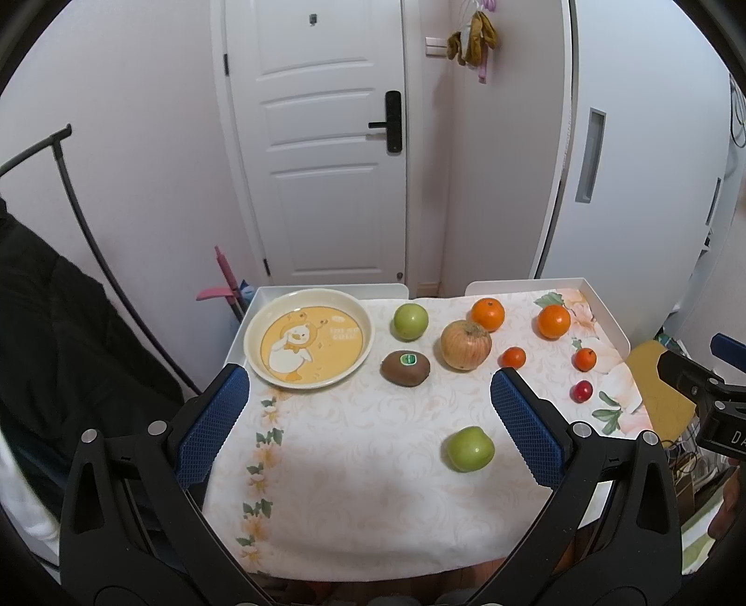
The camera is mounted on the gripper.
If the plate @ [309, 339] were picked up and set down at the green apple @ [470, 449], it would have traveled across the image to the right.
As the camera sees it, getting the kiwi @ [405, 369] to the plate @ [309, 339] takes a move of 141 mm to the left, 23 mm up and 81 mm forward.
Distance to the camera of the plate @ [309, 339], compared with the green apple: farther.
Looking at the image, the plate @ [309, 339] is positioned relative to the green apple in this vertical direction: up.
